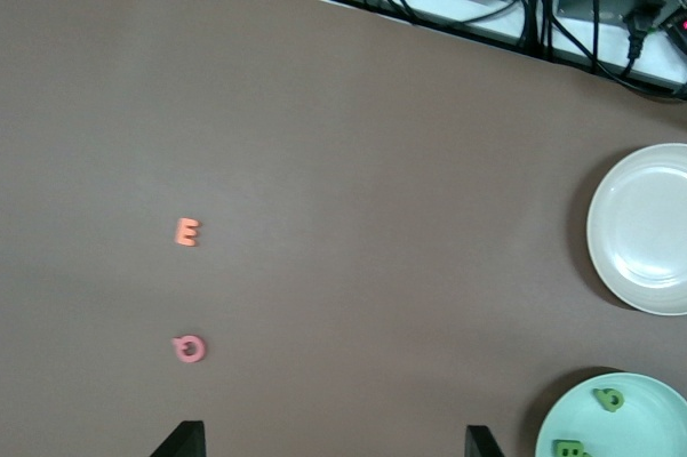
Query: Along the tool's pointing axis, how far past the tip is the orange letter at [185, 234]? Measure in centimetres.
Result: 36.9
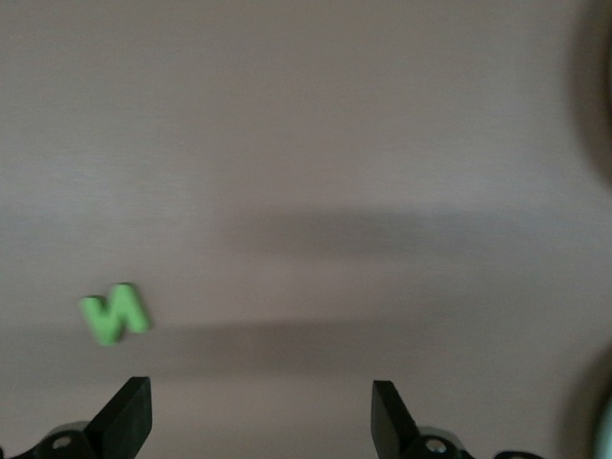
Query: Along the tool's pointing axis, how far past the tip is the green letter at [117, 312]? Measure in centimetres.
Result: 7.9
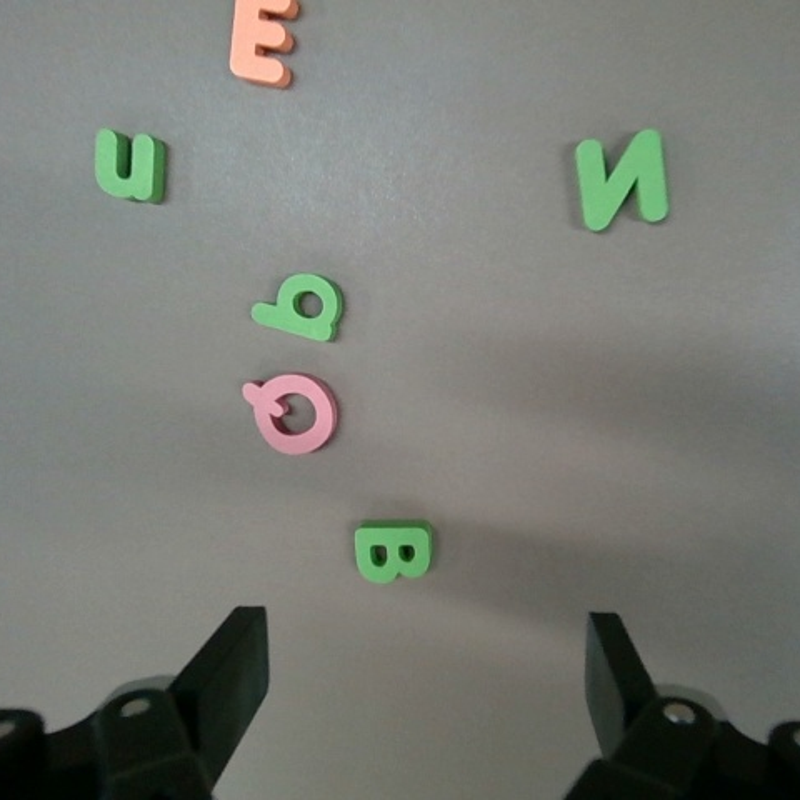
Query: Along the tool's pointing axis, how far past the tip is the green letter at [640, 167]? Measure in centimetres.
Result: 7.7
